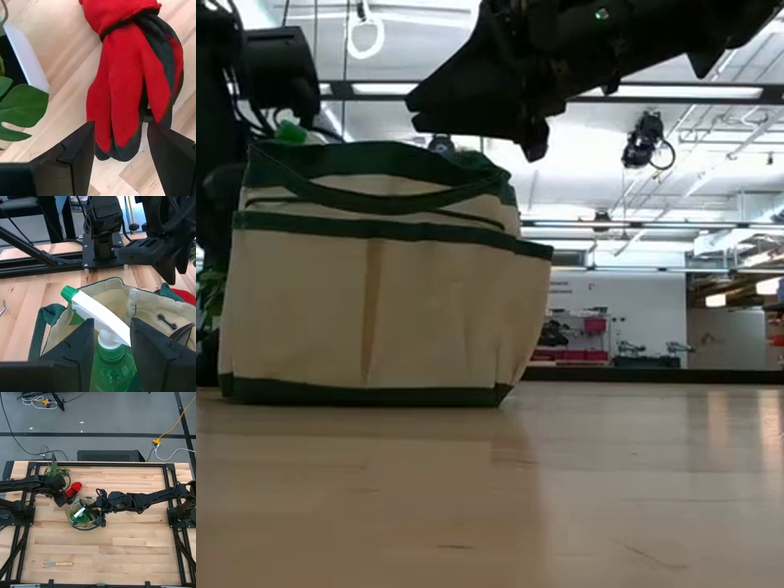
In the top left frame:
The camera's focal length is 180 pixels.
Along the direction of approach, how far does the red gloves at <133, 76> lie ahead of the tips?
approx. 0.039 metres

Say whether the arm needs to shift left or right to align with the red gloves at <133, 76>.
right

